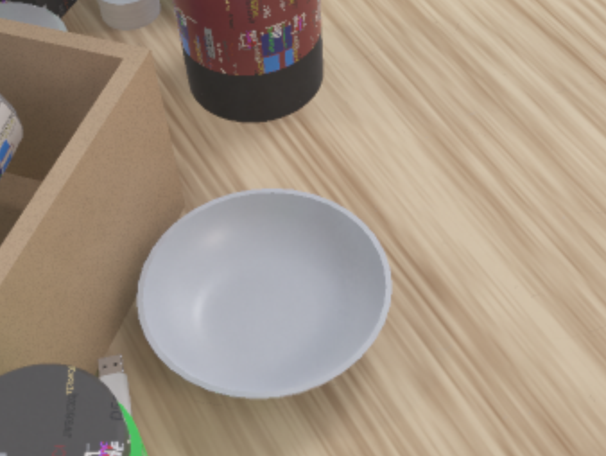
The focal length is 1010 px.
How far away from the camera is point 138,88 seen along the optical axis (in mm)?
498

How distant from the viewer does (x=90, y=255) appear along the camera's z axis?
0.489m

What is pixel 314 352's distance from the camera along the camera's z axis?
52.2 centimetres

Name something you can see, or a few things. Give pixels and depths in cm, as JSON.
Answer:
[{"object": "bowl", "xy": [264, 293], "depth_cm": 54.7}]

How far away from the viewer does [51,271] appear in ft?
1.491

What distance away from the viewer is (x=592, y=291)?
542mm

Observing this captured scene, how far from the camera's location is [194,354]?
0.519 meters

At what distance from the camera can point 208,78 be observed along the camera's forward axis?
0.614 metres

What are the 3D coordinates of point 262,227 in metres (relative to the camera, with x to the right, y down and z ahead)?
(-0.022, 0.000, 0.563)

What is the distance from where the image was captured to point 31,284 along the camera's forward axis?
440 millimetres
